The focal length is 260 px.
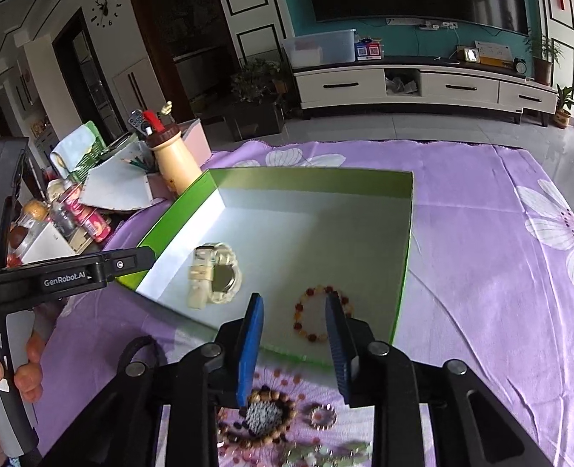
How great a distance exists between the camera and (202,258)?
0.810ft

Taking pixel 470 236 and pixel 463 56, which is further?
pixel 463 56

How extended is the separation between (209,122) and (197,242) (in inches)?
96.96

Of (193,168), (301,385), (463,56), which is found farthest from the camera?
(463,56)

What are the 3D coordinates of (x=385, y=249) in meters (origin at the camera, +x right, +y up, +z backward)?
(0.106, -0.017, -0.269)

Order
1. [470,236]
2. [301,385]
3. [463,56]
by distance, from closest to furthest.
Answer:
[301,385] < [470,236] < [463,56]

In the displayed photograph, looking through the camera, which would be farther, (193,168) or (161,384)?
(193,168)

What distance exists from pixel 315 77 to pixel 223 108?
1.543 meters

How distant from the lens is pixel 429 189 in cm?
32.5

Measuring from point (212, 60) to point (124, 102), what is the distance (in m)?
1.356

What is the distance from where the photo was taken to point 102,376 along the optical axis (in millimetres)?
226

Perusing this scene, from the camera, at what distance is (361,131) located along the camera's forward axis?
147.9 cm

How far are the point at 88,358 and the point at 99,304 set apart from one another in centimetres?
9.2

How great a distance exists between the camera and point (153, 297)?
0.292 m

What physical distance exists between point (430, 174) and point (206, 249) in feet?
1.084

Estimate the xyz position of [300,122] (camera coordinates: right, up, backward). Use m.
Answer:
(0.095, 0.815, -1.798)

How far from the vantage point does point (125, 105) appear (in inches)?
91.44

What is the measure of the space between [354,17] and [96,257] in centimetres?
201.3

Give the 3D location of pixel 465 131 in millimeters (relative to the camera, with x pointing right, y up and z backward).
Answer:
(1103, 634, -1259)

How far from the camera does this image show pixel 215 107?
2824mm

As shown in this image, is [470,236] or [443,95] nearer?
[470,236]

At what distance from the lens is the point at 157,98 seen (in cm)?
219.9

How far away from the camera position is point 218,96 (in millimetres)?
3111
